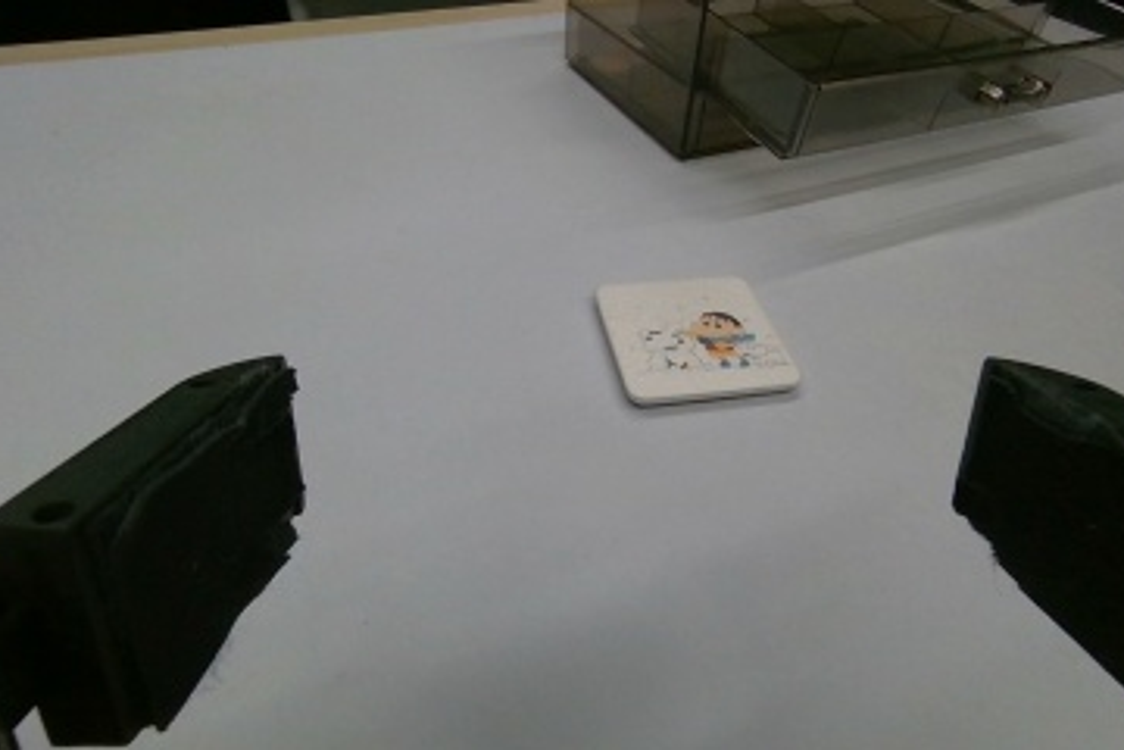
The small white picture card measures 5.6 cm across.
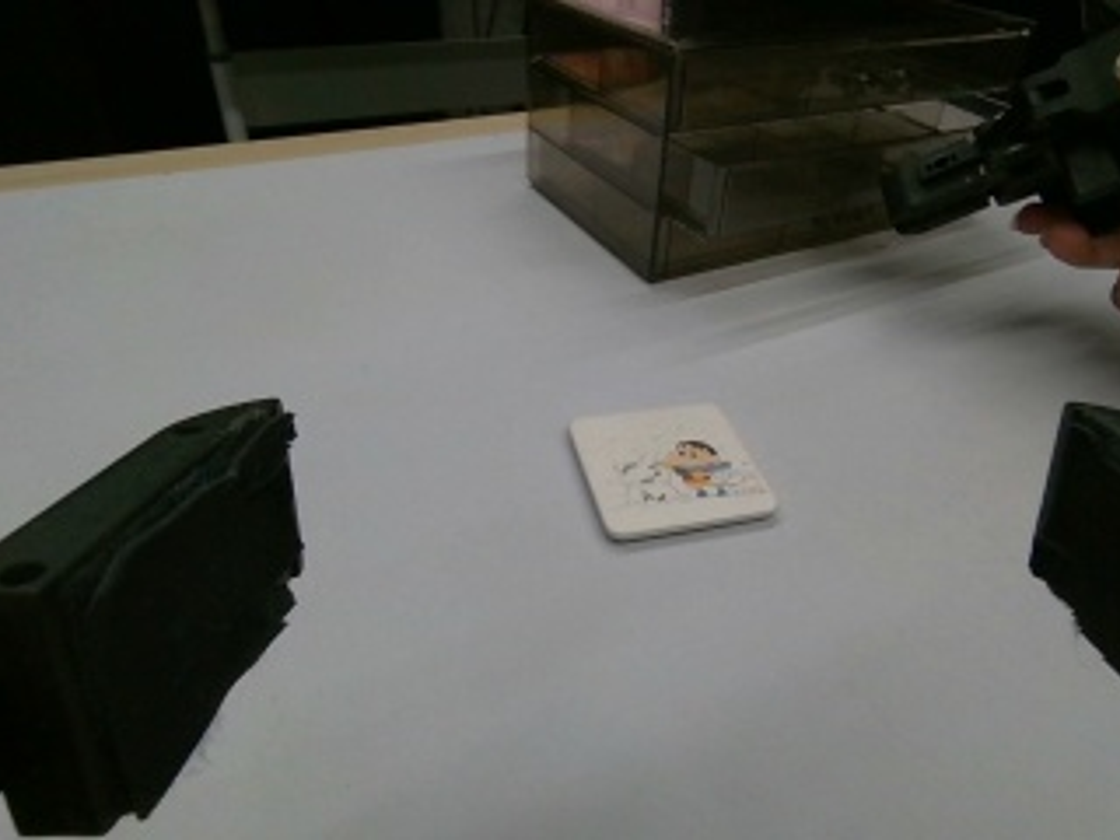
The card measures 5.6 cm across.
